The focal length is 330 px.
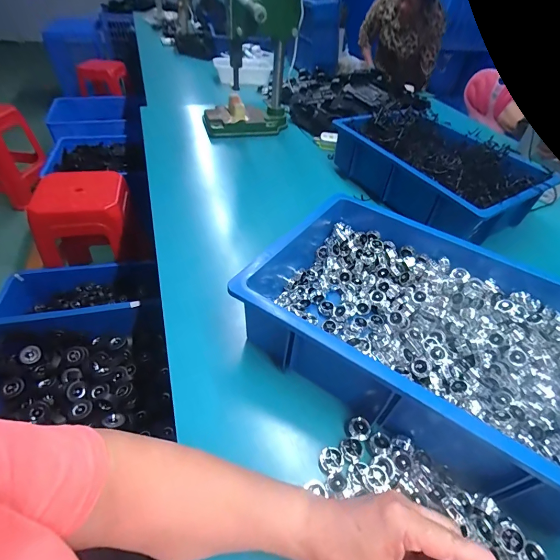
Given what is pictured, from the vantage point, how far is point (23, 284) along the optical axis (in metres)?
1.36

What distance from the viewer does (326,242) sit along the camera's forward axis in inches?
22.79

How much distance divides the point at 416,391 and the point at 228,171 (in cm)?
102.4

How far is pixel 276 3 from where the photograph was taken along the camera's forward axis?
90.5 cm

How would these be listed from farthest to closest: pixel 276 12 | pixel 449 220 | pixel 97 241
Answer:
pixel 97 241 > pixel 276 12 > pixel 449 220

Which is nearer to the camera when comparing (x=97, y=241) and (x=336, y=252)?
(x=336, y=252)

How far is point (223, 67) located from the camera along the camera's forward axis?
168.9 centimetres

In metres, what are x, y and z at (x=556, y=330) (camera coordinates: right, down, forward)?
(0.385, 0.070, 0.452)

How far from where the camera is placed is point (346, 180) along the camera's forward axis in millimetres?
885

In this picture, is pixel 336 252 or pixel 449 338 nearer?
pixel 449 338

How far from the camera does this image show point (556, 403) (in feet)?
1.31

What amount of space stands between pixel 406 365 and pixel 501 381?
0.429 ft

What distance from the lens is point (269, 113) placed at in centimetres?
113.3

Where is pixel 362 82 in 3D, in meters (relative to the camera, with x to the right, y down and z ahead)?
(0.312, -0.747, 1.216)

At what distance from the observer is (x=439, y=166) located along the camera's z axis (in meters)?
0.71

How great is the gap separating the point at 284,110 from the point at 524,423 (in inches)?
44.51

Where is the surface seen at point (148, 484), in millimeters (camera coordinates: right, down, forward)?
(-112, 175, 288)

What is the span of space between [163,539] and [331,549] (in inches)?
5.55

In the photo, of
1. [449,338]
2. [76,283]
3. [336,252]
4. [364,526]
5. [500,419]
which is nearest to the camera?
[364,526]

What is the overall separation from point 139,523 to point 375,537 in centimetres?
19.2

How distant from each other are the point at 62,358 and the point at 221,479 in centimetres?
55.9

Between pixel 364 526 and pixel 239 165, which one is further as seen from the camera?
pixel 239 165

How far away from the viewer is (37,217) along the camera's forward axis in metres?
1.34
